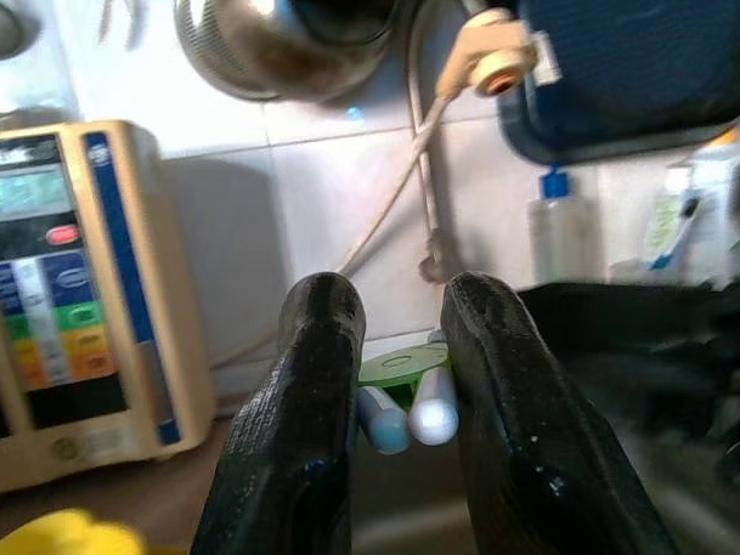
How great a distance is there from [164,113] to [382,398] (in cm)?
53.7

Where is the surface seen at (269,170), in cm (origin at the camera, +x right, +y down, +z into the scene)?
(-11.4, -12.0, 54.9)

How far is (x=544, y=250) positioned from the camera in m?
0.550

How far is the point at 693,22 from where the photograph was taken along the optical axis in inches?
20.06

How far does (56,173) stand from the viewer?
0.357m

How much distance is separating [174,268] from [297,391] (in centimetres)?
39.6

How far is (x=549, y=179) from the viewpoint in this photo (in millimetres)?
548

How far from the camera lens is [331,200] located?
56.1 cm

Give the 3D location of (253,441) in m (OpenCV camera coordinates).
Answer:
(-0.014, 0.020, 0.059)

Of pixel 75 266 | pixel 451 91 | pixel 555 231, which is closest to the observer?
pixel 75 266

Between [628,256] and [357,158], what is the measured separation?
1.178ft

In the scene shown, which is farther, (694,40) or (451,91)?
(694,40)

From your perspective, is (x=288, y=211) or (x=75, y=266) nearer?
(x=75, y=266)

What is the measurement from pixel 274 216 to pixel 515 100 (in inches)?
11.76

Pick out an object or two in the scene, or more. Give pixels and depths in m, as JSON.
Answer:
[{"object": "green disc", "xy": [399, 364], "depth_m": 0.092}]

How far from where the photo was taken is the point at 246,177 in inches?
21.48

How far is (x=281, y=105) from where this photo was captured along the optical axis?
0.544m

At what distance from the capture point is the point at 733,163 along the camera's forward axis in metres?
0.546
